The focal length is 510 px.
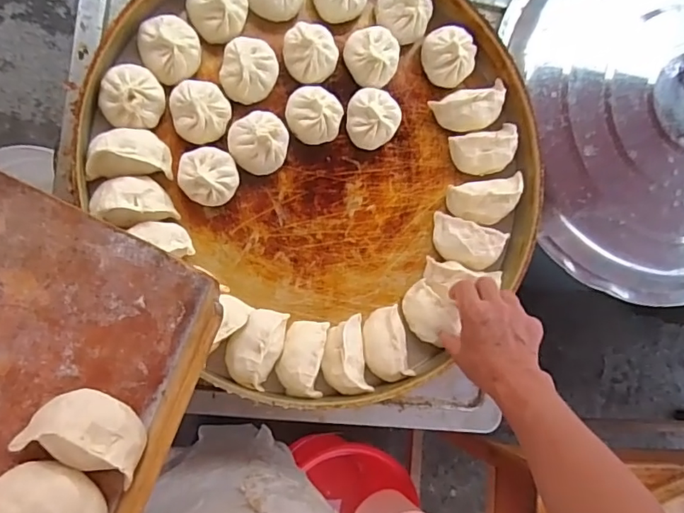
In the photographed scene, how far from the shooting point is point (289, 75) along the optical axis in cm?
63.8

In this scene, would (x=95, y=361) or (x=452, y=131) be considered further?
(x=452, y=131)

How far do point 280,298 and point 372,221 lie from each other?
0.153 metres

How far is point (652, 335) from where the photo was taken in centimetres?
159.0

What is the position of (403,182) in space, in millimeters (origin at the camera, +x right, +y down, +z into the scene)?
(75, -93, 673)

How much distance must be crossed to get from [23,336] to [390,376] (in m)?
0.382

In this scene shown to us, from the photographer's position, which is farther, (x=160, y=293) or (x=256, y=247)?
(x=256, y=247)

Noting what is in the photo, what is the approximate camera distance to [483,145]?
25.99 inches

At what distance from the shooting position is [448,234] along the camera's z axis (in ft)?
2.152

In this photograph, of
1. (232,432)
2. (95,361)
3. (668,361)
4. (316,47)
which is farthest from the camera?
(668,361)

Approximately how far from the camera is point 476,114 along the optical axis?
664mm

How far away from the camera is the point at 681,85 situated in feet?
2.497

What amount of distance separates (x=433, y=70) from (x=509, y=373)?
38.2cm

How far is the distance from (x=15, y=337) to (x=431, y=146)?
523 millimetres

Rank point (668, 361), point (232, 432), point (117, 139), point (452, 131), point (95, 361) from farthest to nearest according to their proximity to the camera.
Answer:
point (668, 361) → point (232, 432) → point (452, 131) → point (117, 139) → point (95, 361)

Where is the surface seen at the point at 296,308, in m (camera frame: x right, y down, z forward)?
(-0.059, 0.065, 0.623)

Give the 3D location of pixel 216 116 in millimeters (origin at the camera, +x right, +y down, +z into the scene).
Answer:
(-144, -157, 581)

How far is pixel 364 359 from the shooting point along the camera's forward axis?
60.6 cm

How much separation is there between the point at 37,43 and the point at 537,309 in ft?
5.069

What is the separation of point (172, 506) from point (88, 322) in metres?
0.239

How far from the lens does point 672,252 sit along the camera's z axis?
0.782m

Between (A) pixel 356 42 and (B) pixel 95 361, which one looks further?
(A) pixel 356 42

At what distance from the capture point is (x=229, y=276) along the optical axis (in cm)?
60.4
